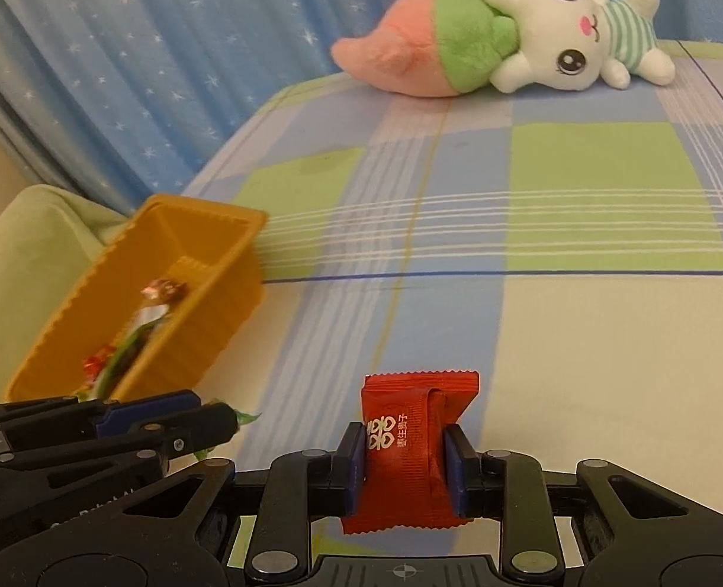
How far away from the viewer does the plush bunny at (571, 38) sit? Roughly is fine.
In camera coordinates, the plush bunny at (571, 38) has a depth of 33cm.

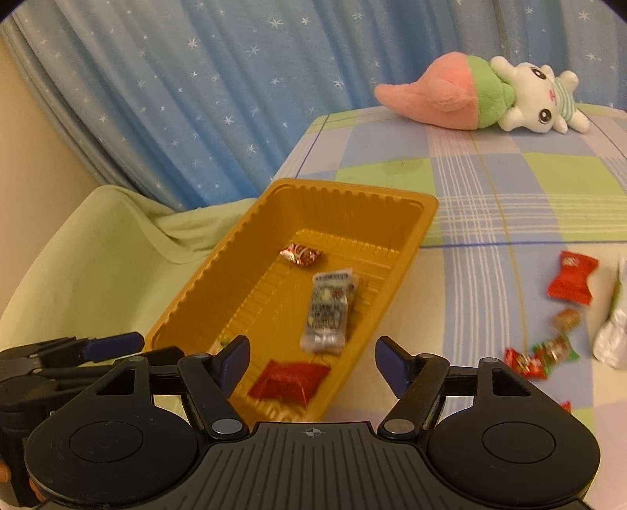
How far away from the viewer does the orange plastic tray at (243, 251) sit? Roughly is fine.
In camera coordinates, the orange plastic tray at (243, 251) has a depth of 34cm.

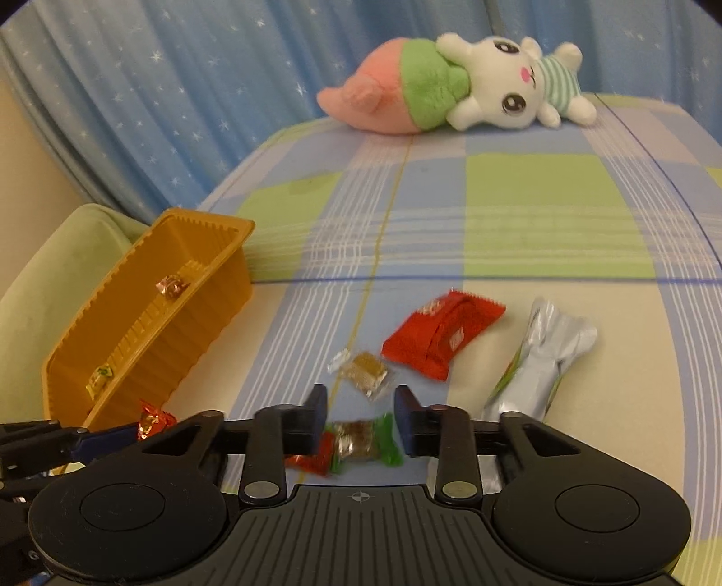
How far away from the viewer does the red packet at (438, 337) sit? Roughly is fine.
In camera coordinates, the red packet at (438, 337) has a depth of 18cm.

